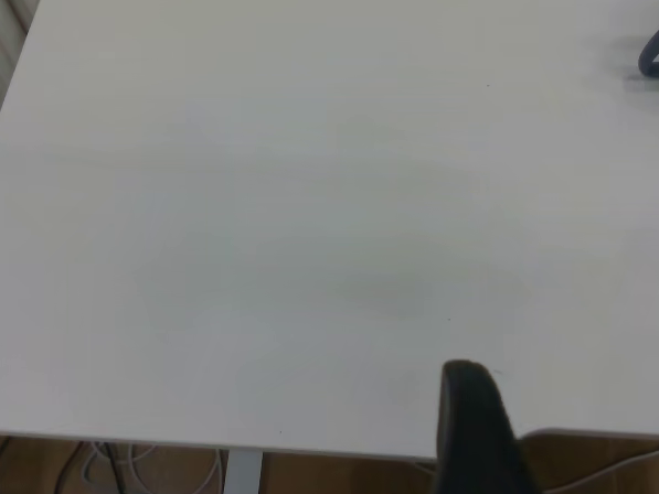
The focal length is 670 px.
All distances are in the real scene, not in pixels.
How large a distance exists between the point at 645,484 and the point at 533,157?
839mm

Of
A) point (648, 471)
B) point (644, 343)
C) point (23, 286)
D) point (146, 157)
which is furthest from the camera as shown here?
point (648, 471)

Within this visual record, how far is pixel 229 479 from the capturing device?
3.810ft

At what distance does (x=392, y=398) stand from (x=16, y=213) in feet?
1.085

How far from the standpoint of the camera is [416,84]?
0.588 metres

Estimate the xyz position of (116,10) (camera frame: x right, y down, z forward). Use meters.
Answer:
(-0.200, -0.222, 0.644)

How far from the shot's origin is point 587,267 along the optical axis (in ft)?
1.642

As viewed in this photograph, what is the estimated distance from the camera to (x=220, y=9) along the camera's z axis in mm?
638

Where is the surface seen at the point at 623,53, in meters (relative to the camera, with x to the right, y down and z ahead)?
(0.255, -0.168, 0.593)

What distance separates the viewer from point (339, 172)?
21.63 inches

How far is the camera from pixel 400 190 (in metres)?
0.539

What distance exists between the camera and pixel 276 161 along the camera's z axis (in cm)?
55.7

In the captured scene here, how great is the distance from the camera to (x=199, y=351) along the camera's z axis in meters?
0.485

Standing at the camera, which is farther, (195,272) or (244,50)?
(244,50)

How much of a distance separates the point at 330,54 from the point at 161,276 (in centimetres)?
25.1

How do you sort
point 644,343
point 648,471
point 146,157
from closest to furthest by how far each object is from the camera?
point 644,343 → point 146,157 → point 648,471

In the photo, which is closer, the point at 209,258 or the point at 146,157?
the point at 209,258

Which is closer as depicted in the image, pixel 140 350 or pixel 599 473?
pixel 140 350

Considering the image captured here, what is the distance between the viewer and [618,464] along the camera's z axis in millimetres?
1152

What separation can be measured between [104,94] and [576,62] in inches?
16.18

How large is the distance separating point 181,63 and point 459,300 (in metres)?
0.327

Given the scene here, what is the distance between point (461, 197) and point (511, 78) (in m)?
0.129

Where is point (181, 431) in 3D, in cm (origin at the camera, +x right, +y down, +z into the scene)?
(-10.0, 12.6, 46.0)
